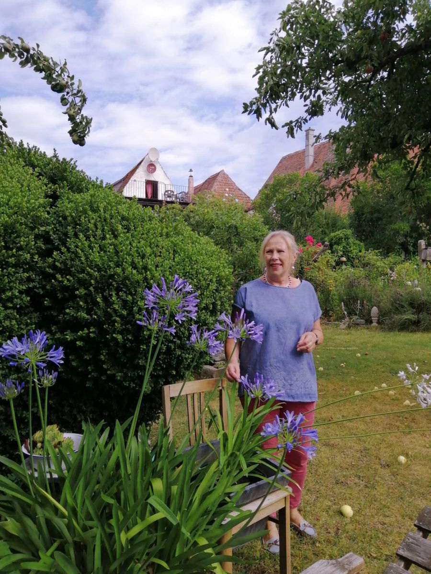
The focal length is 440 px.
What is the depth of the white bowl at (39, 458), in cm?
247.1
